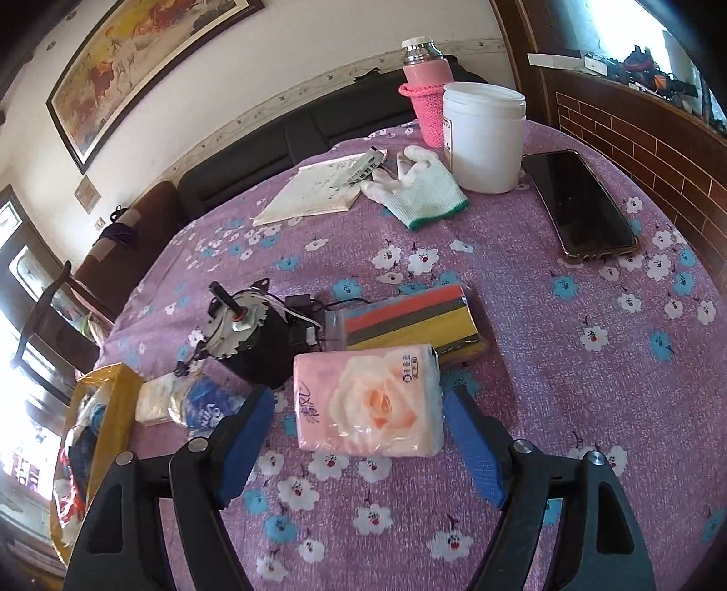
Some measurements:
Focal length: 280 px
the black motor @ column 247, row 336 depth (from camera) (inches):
6.5
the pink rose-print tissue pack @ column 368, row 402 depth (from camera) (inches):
5.1
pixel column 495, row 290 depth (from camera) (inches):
6.9
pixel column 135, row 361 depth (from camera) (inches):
12.2
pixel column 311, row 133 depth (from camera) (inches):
46.1
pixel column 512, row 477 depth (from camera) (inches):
2.5
